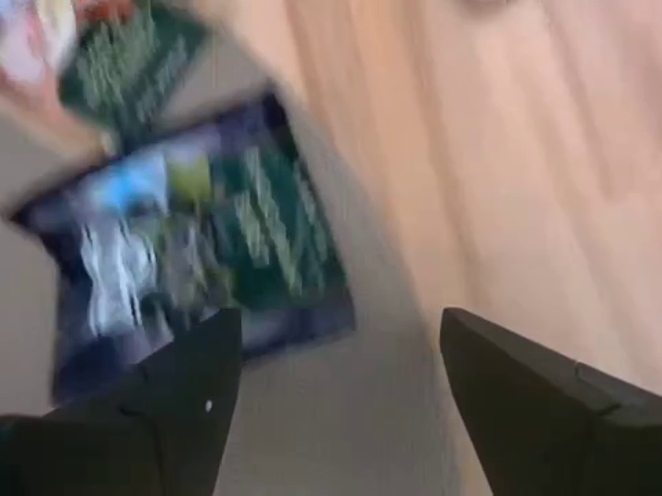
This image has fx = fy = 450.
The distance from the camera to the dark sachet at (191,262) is 116 millimetres.
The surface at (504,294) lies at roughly 120 millimetres from the camera.
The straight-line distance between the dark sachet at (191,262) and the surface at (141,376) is 53 millimetres.
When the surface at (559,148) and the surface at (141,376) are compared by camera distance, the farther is the surface at (559,148).
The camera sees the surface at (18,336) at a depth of 118 millimetres.
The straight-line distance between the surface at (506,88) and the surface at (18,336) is 154 millimetres.
